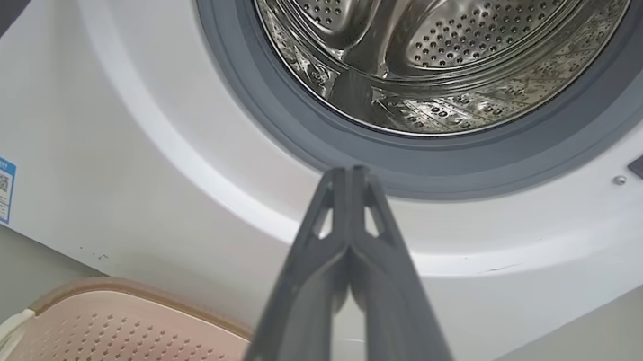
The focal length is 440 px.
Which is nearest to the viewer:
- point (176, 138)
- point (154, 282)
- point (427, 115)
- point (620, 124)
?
point (620, 124)

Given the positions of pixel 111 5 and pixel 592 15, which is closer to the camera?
pixel 111 5

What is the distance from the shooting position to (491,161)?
0.373 metres

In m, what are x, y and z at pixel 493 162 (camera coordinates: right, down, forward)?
(0.147, -0.015, 0.370)

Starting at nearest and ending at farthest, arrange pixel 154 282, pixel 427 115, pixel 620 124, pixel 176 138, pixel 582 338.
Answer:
pixel 620 124, pixel 176 138, pixel 154 282, pixel 427 115, pixel 582 338

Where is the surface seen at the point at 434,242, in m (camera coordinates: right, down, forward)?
(0.109, 0.061, 0.425)

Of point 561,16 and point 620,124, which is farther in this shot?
point 561,16

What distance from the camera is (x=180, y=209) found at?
43.4cm

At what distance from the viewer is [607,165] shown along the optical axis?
0.335m

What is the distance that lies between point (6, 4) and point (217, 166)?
200 mm

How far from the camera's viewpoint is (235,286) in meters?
0.500

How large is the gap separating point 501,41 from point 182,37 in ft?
1.729

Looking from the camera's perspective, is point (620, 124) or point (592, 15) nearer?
point (620, 124)

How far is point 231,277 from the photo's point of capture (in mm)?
489

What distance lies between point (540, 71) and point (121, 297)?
60.2 centimetres

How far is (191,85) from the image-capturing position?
0.366 metres

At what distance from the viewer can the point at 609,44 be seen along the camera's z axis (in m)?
0.332

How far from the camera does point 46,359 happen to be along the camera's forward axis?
1.431 feet

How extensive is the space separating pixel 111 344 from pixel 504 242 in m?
0.400

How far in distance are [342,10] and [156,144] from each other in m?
0.420

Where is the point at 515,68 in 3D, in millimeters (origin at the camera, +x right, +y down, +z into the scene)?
(301, -173, 659)

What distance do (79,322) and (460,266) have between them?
0.359 m

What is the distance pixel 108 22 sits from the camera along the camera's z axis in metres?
0.338
